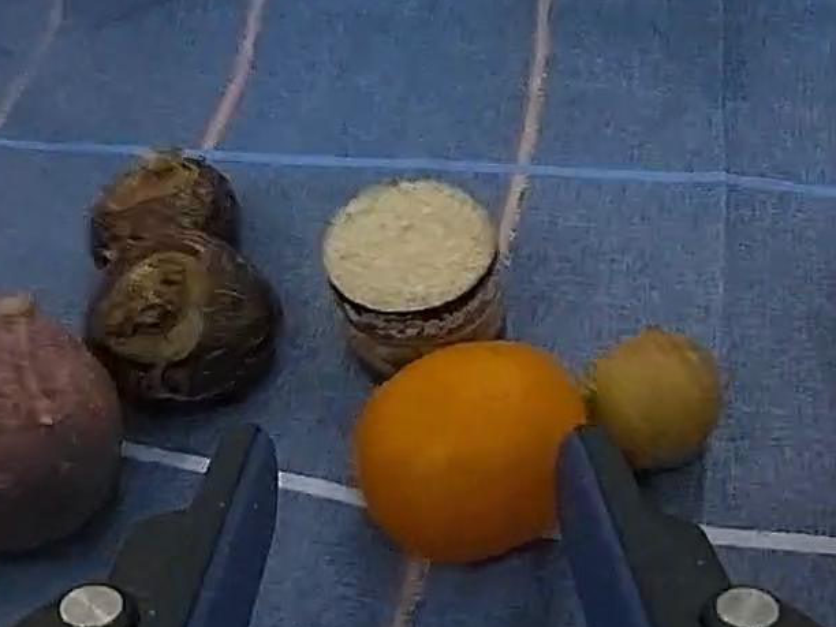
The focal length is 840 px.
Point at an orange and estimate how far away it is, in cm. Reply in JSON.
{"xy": [456, 444], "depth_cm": 12.4}
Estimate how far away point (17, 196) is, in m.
0.23
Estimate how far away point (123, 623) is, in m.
0.07
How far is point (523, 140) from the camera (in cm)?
21.3
